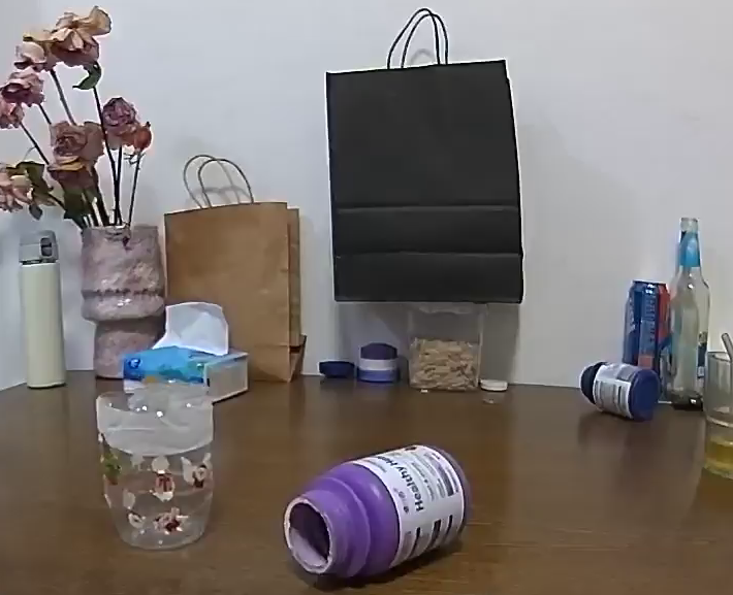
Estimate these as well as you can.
[request] Tell me the distance from the viewpoint to the spot at (414, 502). (in inches) Just the number.
[reply] 12.5
[request] Quick one: depth of the spot at (451, 351)? (in inches) Just the number.
[reply] 33.6
[request] If I'm looking through this camera, how far away is the spot at (612, 77)? (in inches) Just the number.
[reply] 35.3
[request] For the spot at (59, 110) and the spot at (346, 560), which is farther from the camera?
[reply] spot at (59, 110)
[request] How far away does the spot at (634, 172) sit from the point where this was shot? (in inches) Just the number.
[reply] 35.5
[request] The spot at (641, 433) — depth? (in inches) Just the number.
[reply] 26.1
[request] If I drew a straight line from the spot at (612, 77) to the spot at (641, 433), how long would it be? (in inches) Just the number.
[reply] 21.4
